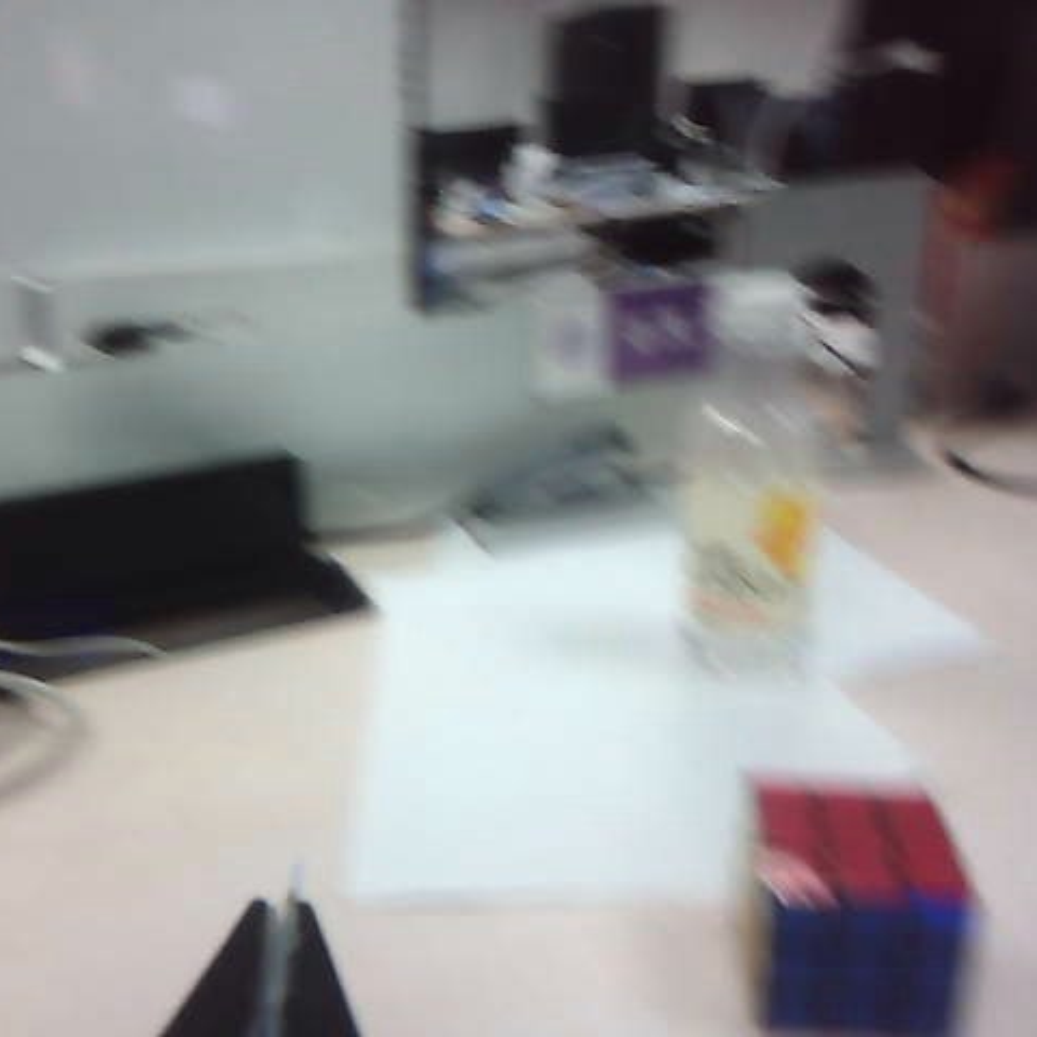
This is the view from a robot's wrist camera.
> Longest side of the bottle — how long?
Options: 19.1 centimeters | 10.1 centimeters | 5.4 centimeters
19.1 centimeters
